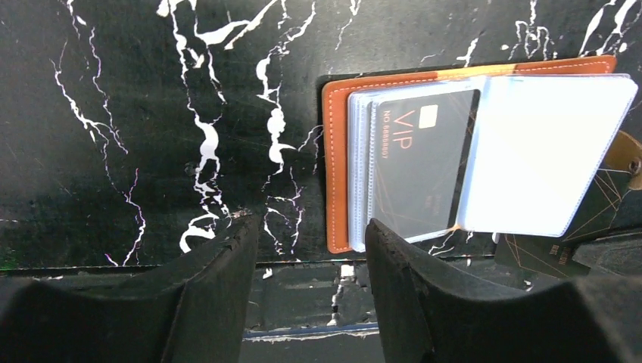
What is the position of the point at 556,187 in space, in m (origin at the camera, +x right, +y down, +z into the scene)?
(0.136, 0.001, 0.182)

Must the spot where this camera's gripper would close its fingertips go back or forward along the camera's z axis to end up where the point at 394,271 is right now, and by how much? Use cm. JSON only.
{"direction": "back", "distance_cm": 5.3}

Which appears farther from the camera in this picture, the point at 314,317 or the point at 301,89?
the point at 314,317

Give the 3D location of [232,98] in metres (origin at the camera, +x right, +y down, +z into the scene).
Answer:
(-0.039, -0.040, 0.152)

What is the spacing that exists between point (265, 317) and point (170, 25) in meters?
0.19

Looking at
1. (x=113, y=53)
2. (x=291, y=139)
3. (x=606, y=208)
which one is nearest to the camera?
(x=113, y=53)

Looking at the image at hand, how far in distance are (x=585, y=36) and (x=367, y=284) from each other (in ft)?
0.63

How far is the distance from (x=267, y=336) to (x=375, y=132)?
0.559ft

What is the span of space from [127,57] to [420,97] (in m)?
0.13

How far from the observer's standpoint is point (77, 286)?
0.19 metres

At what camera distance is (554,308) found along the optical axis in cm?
3.8

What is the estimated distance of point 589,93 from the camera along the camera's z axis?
0.513 ft

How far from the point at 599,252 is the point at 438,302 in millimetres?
197

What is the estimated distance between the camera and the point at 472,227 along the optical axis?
0.20m

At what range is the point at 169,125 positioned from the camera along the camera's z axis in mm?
153

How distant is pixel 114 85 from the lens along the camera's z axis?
140mm

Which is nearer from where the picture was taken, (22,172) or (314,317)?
(22,172)

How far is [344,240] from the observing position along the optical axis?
19.6 cm

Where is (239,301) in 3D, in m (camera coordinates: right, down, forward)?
(-0.027, 0.042, 0.117)

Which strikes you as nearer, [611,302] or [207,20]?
[611,302]

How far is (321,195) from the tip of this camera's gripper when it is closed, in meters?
0.04

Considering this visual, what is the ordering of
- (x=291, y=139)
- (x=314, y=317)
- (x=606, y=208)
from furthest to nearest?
(x=314, y=317)
(x=606, y=208)
(x=291, y=139)

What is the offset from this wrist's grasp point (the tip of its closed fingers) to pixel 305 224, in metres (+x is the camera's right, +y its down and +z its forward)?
(-0.003, 0.006, 0.046)

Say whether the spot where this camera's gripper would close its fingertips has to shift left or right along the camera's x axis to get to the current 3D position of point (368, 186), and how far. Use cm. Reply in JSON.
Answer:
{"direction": "right", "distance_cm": 3.0}

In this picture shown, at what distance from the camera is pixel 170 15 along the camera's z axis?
0.13 metres

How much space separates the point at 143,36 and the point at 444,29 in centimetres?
13.4

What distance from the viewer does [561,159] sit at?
6.85 inches
